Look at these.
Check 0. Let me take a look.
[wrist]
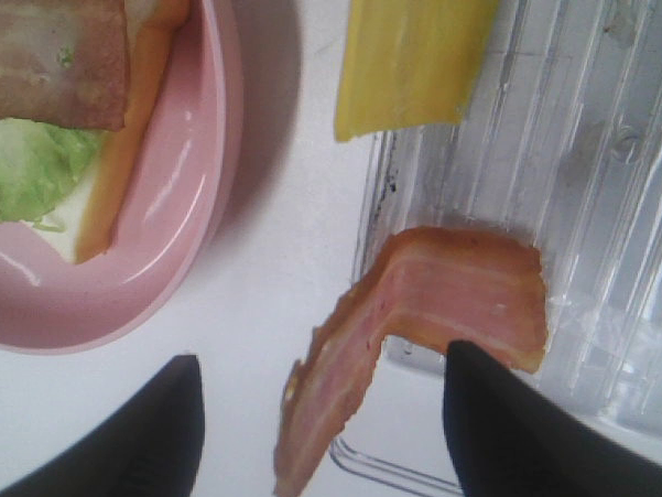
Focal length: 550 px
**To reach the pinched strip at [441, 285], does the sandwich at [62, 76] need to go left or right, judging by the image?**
right

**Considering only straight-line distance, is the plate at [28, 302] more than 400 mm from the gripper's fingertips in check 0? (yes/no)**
no

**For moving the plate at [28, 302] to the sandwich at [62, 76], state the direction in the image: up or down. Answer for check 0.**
up

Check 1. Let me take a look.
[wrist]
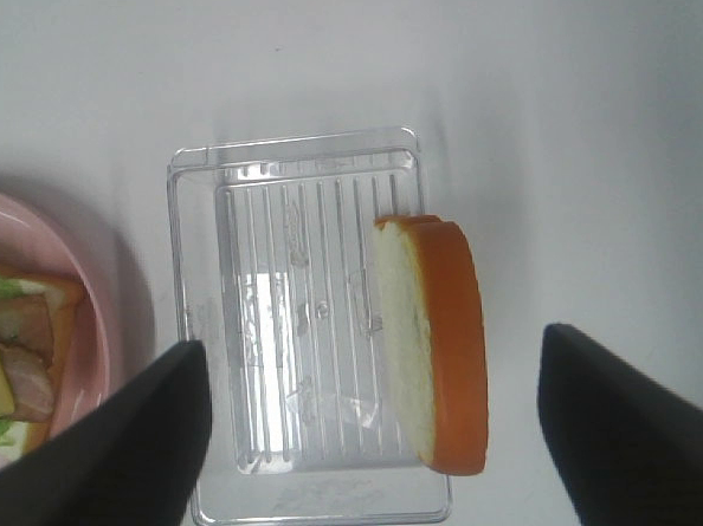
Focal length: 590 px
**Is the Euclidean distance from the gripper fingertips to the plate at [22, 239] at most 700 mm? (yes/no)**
yes

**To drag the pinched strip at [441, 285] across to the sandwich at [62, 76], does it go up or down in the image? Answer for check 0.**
up

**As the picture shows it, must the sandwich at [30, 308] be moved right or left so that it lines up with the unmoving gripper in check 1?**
right

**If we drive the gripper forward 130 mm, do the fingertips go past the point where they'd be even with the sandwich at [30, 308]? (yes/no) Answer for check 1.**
no

